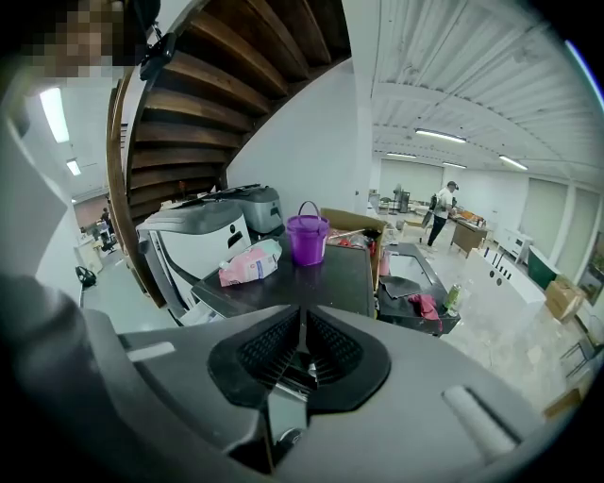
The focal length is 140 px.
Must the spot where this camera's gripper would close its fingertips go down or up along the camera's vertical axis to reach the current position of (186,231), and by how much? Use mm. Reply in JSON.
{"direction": "up", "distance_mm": 74}

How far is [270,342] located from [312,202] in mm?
1554

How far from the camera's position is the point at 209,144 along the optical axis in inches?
45.79

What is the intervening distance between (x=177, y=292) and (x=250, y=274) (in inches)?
25.74

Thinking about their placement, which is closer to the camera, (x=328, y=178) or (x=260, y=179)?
(x=328, y=178)

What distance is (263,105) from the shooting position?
109.7cm

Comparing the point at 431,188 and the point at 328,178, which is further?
the point at 431,188

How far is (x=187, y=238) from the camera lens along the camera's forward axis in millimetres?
557

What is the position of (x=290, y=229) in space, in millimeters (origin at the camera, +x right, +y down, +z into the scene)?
(-49, -24, 536)

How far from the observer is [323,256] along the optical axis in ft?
1.925

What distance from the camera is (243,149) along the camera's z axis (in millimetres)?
1521

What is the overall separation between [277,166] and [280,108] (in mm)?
653

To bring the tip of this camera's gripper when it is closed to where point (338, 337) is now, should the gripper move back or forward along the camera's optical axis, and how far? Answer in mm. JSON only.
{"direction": "back", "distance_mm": 34}

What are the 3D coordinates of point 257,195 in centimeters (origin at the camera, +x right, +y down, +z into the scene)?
(-40.8, -35.8, 120.8)

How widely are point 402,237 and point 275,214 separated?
3.739m

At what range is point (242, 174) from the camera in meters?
1.665

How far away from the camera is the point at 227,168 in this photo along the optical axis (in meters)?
1.694

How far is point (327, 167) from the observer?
4.500 feet

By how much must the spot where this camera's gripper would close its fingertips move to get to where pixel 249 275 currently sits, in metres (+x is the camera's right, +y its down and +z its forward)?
(-0.170, 0.079, 0.340)

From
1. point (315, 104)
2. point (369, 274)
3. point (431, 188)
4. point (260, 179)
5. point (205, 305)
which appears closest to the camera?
point (205, 305)

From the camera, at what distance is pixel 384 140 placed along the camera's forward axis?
11.500 ft

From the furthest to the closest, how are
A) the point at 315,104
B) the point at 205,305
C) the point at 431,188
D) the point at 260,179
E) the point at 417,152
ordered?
the point at 431,188 > the point at 417,152 > the point at 260,179 > the point at 315,104 > the point at 205,305

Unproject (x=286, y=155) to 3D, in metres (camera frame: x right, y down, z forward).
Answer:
(-0.182, -0.877, 1.421)

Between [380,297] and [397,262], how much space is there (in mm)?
516

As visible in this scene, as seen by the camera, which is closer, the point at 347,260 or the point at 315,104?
the point at 347,260

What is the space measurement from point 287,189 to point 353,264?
1.272 meters

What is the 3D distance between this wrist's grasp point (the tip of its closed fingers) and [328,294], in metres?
0.348
